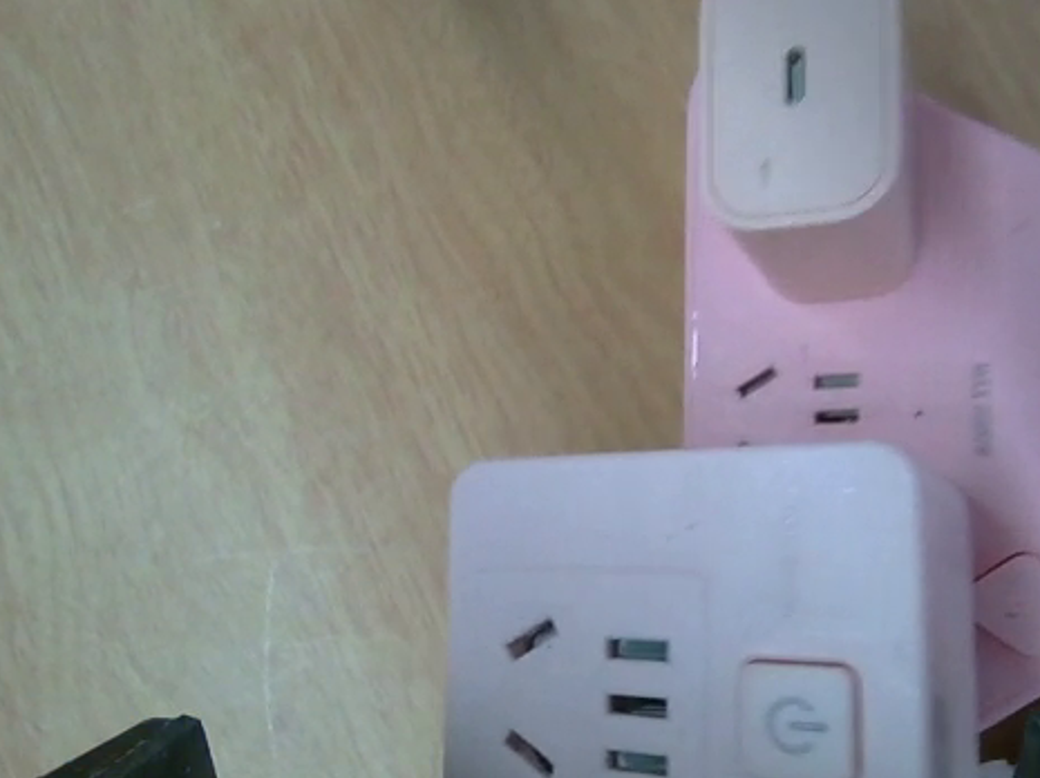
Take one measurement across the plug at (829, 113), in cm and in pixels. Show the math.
Real size ≈ 2.7 cm
Opposite edges: (706, 122), (904, 108)
Apparent size = √((904 - 706)² + (122 - 108)²) = 198 px
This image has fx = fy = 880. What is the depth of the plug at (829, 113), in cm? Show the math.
Depth = focal length · real size / apparent size = 880 · 2.7 / 198 = 12.0 cm
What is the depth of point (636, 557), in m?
0.101
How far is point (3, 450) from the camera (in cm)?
19.6
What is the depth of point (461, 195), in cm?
19.9
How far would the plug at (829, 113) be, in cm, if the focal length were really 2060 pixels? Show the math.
Depth = focal length · real size / apparent size = 2060 · 2.7 / 198 = 28.1 cm
